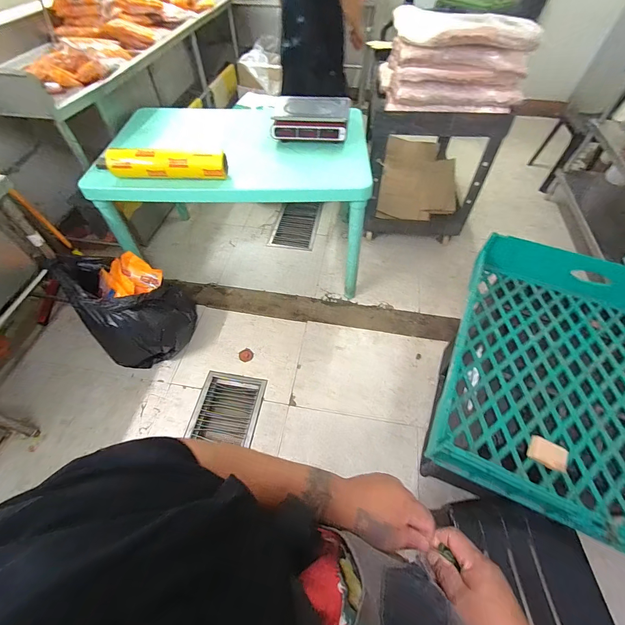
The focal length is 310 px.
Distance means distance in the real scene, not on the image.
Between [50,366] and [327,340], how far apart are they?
133.3 centimetres

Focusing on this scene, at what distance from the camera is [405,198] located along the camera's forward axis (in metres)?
1.93

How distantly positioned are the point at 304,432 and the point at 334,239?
49.13 inches

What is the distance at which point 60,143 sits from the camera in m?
1.76

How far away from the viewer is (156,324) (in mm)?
1380

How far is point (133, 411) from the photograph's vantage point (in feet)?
4.86

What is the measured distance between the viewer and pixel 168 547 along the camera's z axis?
0.17m

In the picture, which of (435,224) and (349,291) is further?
(435,224)

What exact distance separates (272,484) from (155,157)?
1316 millimetres

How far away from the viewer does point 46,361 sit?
1.46 meters

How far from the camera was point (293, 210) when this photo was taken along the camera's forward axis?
7.533ft

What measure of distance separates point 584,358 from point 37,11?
300.7 cm

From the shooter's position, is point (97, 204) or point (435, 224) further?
point (435, 224)

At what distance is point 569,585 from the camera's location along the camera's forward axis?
0.80 m

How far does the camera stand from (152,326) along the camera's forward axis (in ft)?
4.51

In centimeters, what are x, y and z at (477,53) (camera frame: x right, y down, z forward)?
(66.6, -104.5, 125.2)

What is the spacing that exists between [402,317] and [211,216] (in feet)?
4.95

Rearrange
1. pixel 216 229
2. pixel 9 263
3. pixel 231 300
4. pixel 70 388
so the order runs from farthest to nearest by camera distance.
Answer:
1. pixel 216 229
2. pixel 231 300
3. pixel 70 388
4. pixel 9 263

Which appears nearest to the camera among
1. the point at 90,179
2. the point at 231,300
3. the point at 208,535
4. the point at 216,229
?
the point at 208,535

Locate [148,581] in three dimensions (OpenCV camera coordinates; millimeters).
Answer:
(-84, 139, 160)

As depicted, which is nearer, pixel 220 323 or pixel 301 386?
pixel 301 386

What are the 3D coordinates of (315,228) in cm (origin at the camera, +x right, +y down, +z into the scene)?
(2.4, -58.6, 215.5)

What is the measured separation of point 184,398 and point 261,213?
1385 millimetres
